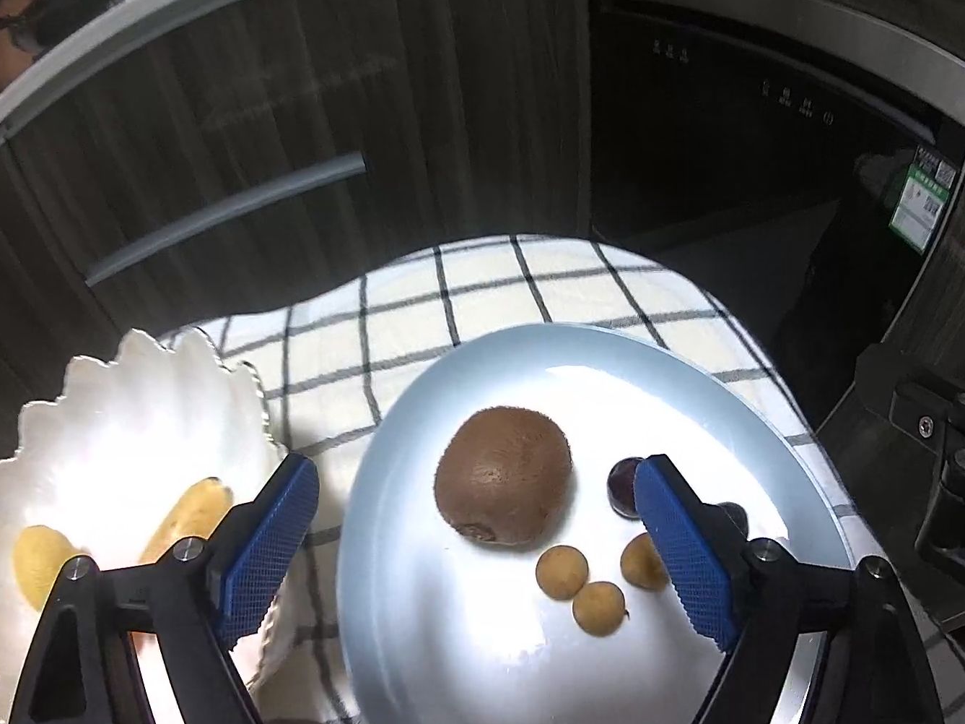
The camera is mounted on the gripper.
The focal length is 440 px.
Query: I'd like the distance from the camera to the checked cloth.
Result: 32.3cm
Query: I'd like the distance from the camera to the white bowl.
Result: 24.1cm
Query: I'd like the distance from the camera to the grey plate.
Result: 14.0cm
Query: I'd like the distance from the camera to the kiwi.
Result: 17.1cm
